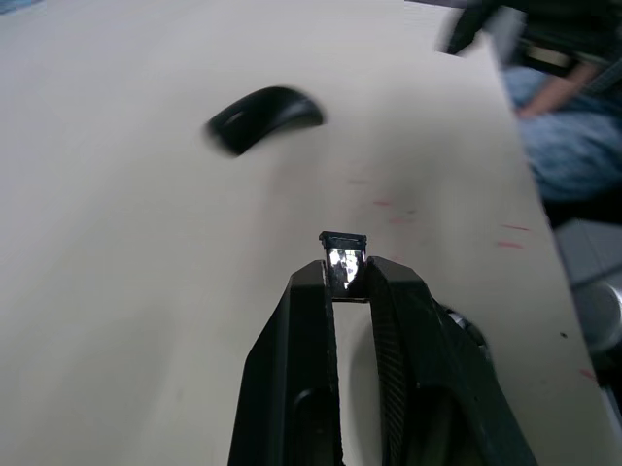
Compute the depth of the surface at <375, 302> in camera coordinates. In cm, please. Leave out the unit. 8.9
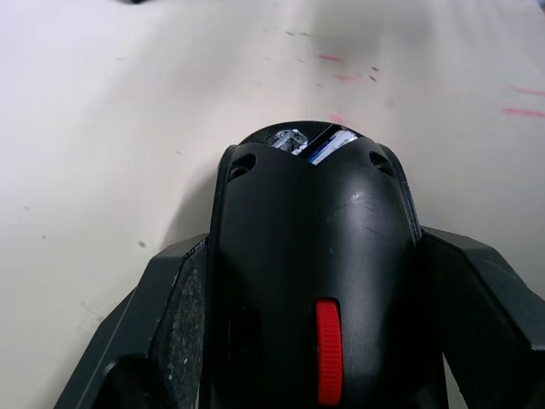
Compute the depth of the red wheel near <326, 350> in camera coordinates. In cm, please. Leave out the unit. 6.9
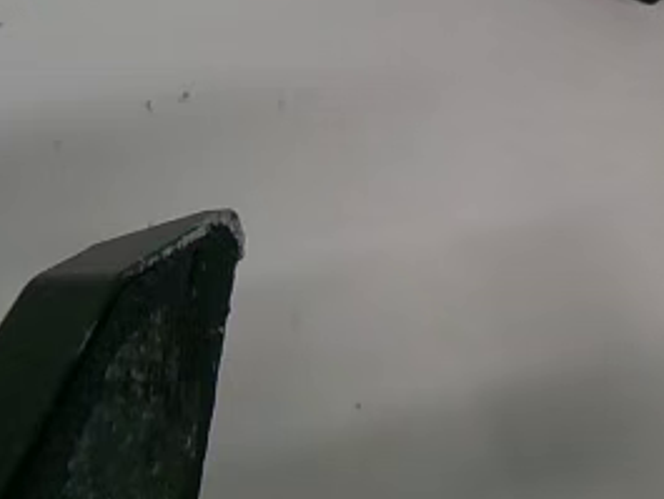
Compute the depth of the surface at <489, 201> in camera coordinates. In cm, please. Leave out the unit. 18.6
